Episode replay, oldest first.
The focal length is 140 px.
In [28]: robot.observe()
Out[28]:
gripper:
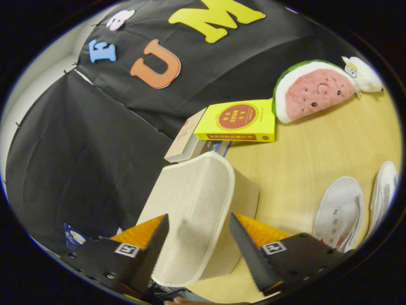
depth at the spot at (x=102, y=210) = 29.1 inches.
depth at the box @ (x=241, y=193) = 8.5 inches.
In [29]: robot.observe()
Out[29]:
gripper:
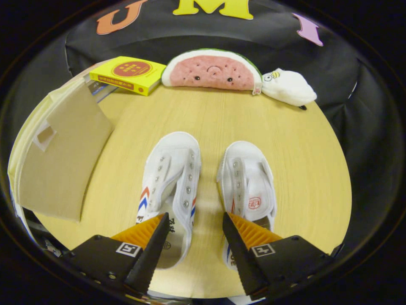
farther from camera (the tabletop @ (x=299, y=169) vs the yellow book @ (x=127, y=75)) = The yellow book.
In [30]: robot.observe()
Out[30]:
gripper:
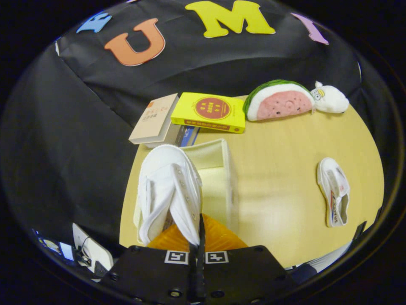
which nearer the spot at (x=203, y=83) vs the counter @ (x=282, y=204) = The counter @ (x=282, y=204).
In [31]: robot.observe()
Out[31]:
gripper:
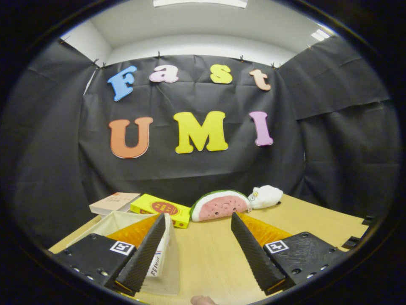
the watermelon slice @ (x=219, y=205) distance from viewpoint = 22.0 inches.
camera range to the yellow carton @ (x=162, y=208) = 21.2 inches.
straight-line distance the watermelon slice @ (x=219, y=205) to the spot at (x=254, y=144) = 24.1 inches.
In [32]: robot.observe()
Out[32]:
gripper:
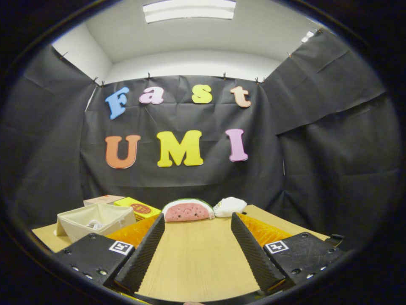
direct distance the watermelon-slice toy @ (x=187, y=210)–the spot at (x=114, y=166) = 30.1 inches.
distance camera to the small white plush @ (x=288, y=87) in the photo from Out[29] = 11.8 inches.
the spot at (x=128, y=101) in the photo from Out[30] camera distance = 29.0 inches.
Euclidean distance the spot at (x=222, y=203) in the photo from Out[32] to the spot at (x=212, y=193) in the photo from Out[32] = 12.1 inches.
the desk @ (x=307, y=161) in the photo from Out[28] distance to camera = 9.4 inches.
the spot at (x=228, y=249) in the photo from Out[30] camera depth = 2.9 inches.
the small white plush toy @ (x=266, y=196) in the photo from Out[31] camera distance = 23.8 inches.
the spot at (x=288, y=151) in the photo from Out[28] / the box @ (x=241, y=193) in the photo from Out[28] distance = 7.4 inches.
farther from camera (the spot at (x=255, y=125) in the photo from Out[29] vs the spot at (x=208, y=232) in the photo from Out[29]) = The spot at (x=255, y=125) in the photo from Out[29].
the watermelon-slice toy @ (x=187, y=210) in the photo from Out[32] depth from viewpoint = 25.9 inches.
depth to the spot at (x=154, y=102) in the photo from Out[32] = 45.1 inches.
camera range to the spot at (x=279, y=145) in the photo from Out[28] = 13.0 inches.
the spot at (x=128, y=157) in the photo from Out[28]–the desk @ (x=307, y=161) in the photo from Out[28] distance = 40.5 inches.
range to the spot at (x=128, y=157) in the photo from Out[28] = 35.5 inches.
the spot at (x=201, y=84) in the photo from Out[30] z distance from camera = 26.2 inches.
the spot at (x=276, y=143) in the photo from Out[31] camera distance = 39.0 inches.
